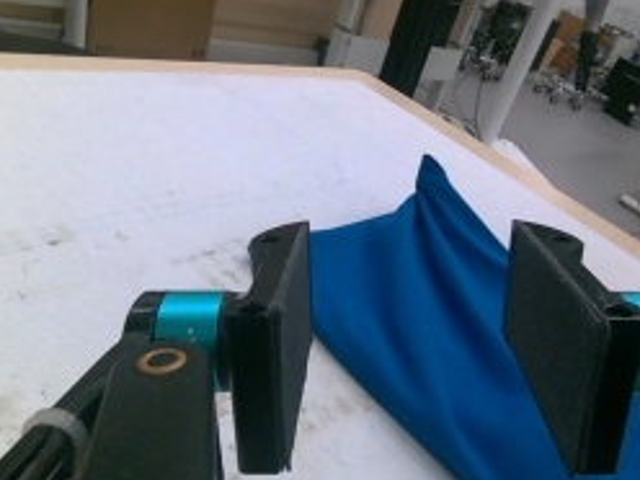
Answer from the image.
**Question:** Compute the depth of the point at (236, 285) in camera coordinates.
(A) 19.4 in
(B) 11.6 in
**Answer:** (B)

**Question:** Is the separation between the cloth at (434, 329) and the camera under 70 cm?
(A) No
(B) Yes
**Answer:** (B)

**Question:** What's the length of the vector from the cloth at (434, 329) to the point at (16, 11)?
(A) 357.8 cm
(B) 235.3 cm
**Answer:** (B)

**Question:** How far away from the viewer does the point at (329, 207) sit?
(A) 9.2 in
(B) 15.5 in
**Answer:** (B)

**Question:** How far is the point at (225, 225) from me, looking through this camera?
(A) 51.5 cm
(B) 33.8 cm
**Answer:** (B)

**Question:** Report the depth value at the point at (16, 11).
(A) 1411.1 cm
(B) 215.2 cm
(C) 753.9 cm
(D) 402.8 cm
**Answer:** (B)

